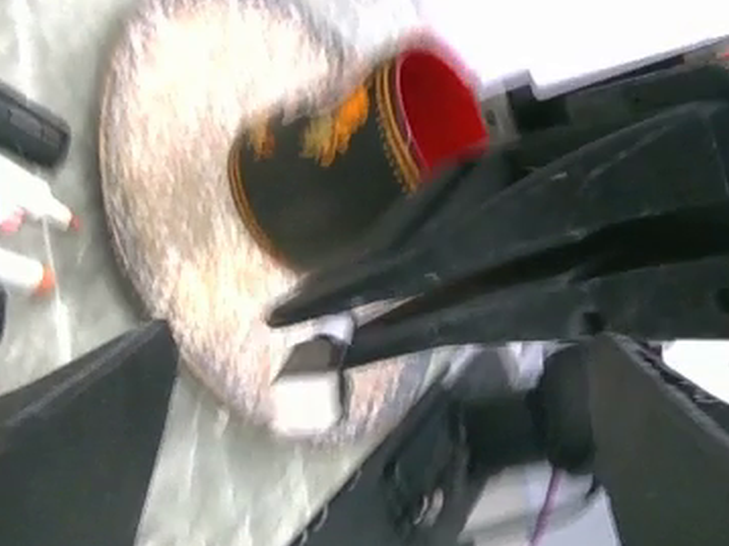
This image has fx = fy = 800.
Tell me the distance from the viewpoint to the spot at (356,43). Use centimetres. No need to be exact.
approximately 59cm
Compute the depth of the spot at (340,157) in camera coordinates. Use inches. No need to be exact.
approximately 15in
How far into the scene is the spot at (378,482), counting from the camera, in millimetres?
approximately 467mm
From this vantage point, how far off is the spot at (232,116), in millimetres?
approximately 441mm
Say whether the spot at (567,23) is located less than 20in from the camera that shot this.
no
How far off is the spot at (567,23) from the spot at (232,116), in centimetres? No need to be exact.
approximately 39cm
